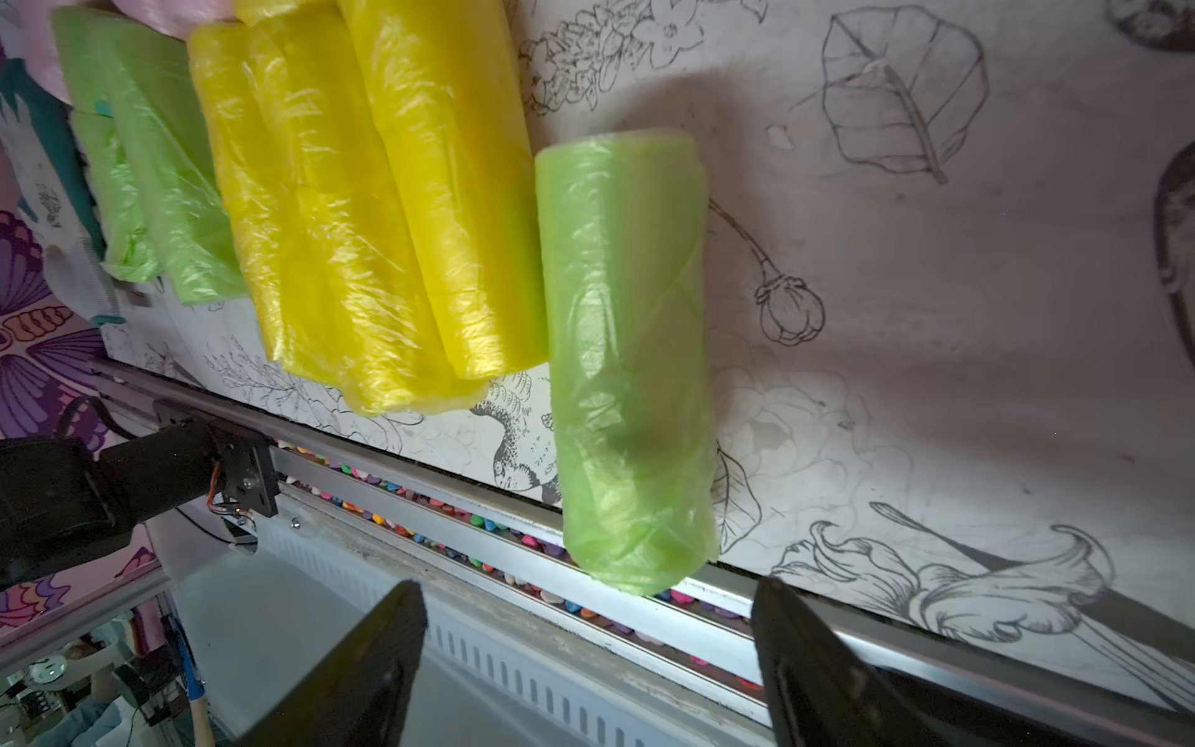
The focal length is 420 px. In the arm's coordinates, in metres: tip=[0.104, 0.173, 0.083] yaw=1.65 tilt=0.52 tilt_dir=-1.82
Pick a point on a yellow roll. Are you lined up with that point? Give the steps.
Yellow roll: at (433, 50)
Going straight down, the gripper lands at: (651, 510)
Offset right in the image ≈ -0.078 m
Offset up in the image ≈ 0.126 m
Image right, in the arm's axes = (cos(yaw), sin(yaw)) = (cos(1.65), sin(1.65)) = (-0.079, 0.997)
Image up, in the arm's axes = (-sin(yaw), cos(yaw)) = (-0.997, -0.079)
Move = offset right × image right + offset up × image up = -0.078 × (-0.079, 0.997) + 0.126 × (-0.997, -0.079) = (-0.119, -0.088) m
Target = tip + move = (0.104, 0.173) + (-0.119, -0.088) = (-0.015, 0.085) m
Length of the move = √((-0.119)² + (-0.088)²) = 0.148 m
Lined up (within 0.02 m)? 0.148 ≥ 0.02, so no
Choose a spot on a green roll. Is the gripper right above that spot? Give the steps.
Green roll: at (620, 188)
Going straight down, the gripper lands at: (651, 510)
Offset right in the image ≈ -0.013 m
Offset up in the image ≈ 0.086 m
Image right, in the arm's axes = (cos(yaw), sin(yaw)) = (cos(1.65), sin(1.65)) = (-0.079, 0.997)
Image up, in the arm's axes = (-sin(yaw), cos(yaw)) = (-0.997, -0.079)
Move = offset right × image right + offset up × image up = -0.013 × (-0.079, 0.997) + 0.086 × (-0.997, -0.079) = (-0.085, -0.020) m
Target = tip + move = (0.104, 0.173) + (-0.085, -0.020) = (0.019, 0.153) m
Length of the move = √((-0.085)² + (-0.020)²) = 0.087 m
Lined up (within 0.02 m)? 0.087 ≥ 0.02, so no
